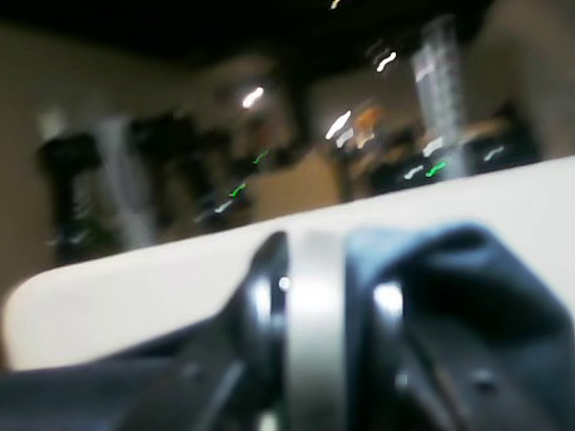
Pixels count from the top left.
Q1. For this image, determine the depth of point 41,293.
A1. The camera is separated from point 41,293 by 71.0 cm.

Q2. how far away is point 346,45 from the camera in this shot
A2. Measured from the camera, point 346,45 is 442.1 cm away.

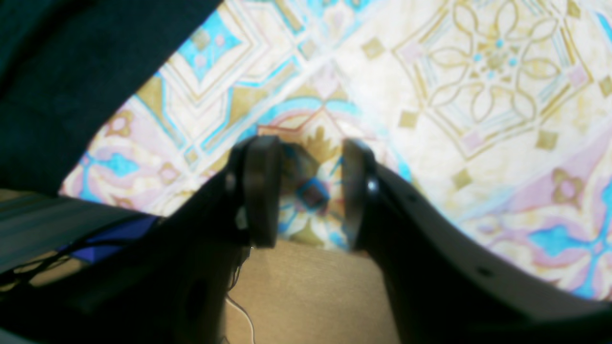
Q3. For this image, determine the depth of point 208,170.
A3. The camera is separated from point 208,170 by 12.8 cm.

Q4. how far away is point 75,33 from the camera in this shot
A4. Measured from the camera, point 75,33 is 12.4 cm away.

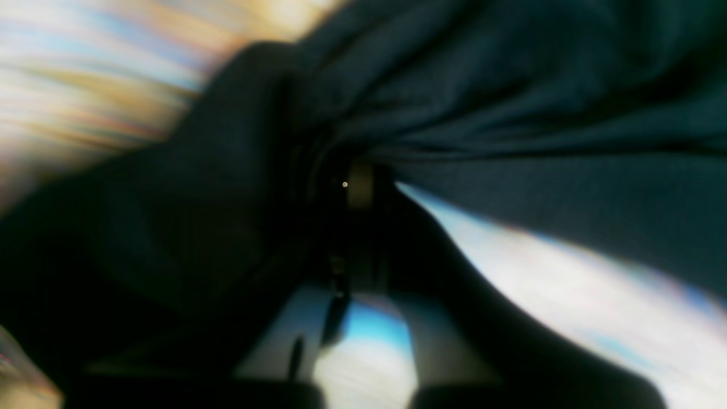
Q5. For this image, determine the depth of point 364,388.
A5. The camera is separated from point 364,388 by 11.1 cm.

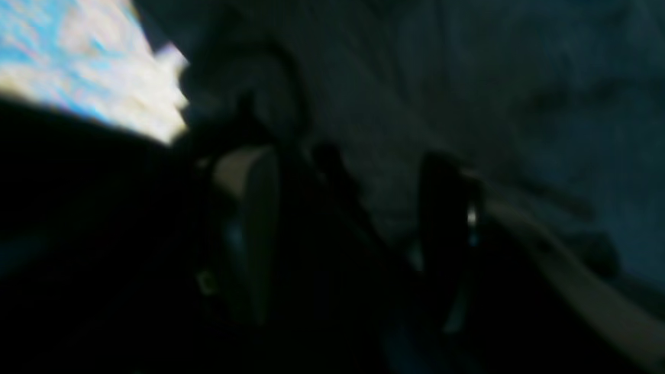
Q6. For this image, determine the depth of point 146,68.
A6. The camera is separated from point 146,68 by 29.6 cm.

